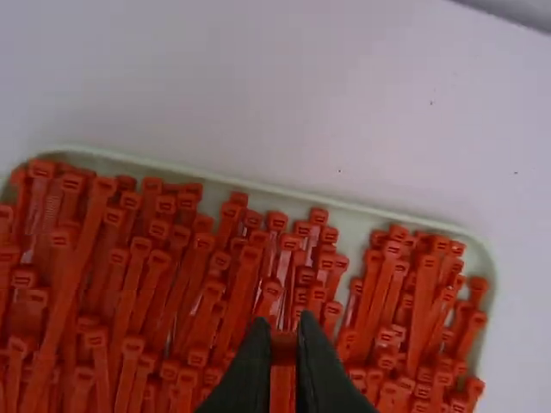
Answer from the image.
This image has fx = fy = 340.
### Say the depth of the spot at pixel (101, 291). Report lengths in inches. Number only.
6.2

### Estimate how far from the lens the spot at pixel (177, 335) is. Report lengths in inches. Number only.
6.6

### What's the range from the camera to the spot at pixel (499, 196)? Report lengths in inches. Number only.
8.1

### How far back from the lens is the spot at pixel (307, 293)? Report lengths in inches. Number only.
6.9

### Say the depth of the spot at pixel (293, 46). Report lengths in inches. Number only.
7.1

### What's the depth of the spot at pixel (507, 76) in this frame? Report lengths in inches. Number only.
8.0

